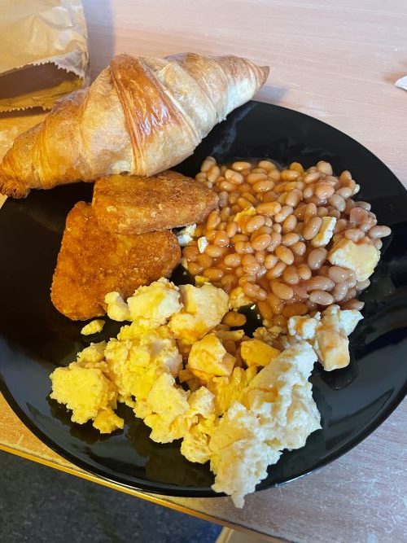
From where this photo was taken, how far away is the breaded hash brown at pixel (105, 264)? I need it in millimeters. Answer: Somewhere near 449mm.
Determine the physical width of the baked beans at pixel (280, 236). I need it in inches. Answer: Best guess: 4.5in.
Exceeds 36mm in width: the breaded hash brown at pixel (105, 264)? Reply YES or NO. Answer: YES.
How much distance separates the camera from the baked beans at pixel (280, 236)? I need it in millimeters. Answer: It's about 466mm away.
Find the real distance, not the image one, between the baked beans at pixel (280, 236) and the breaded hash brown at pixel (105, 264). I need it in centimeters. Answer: They're about 11.0cm apart.
